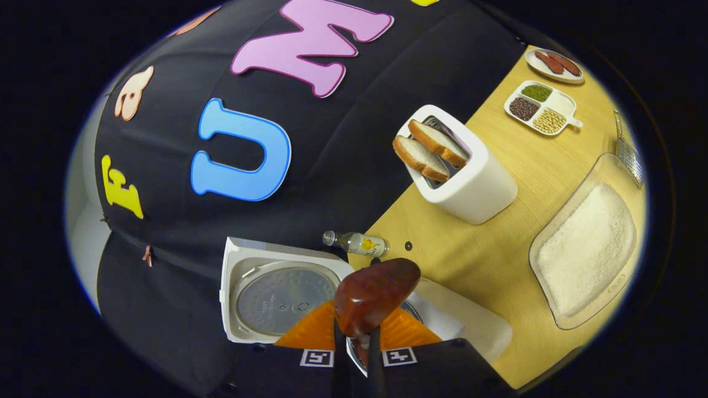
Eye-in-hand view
Is the small bottle near (356, 242) nearer to the camera than the rice cooker near (255, 295), or the other way round?
The rice cooker

what depth is the white holder near (466, 181) at
I need it in cm.
Roughly 23.4 cm

Order the desk near (482, 248) and the surface at (301, 110) by distance to the camera: which is closest?
The desk near (482, 248)

The surface at (405, 105) — depth in cm?
Roughly 45.8 cm

Does the camera see the surface at (481, 249) at a greater distance than the surface at (196, 177)?
No

depth check: the surface at (505, 156) beyond the surface at (261, 119)?
No

